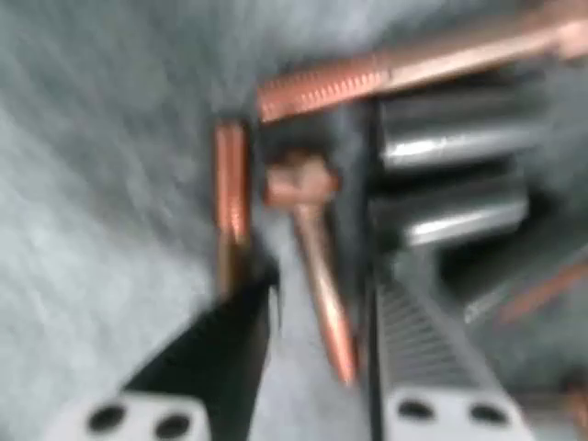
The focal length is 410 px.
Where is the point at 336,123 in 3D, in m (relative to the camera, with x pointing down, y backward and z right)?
(-0.024, -0.101, 0.010)

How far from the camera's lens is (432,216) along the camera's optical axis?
0.098 metres

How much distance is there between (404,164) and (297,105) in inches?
1.08

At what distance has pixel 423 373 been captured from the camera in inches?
3.27

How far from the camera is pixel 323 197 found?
0.100 metres

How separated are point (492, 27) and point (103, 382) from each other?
15.0cm

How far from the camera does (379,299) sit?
105mm

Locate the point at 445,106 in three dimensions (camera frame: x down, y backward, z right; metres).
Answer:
(-0.025, -0.090, 0.033)

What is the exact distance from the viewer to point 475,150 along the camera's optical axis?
9.2 centimetres

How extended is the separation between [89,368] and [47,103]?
8.5 centimetres

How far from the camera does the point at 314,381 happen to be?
0.134m

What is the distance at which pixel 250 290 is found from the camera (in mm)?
117

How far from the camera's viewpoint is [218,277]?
118mm

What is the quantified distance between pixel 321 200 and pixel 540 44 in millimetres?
55

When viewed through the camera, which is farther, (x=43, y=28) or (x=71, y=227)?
(x=71, y=227)

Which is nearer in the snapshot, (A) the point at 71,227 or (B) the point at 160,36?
(B) the point at 160,36

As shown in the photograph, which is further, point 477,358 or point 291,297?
point 291,297

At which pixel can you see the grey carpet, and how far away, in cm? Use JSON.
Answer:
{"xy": [83, 184], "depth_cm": 11.0}
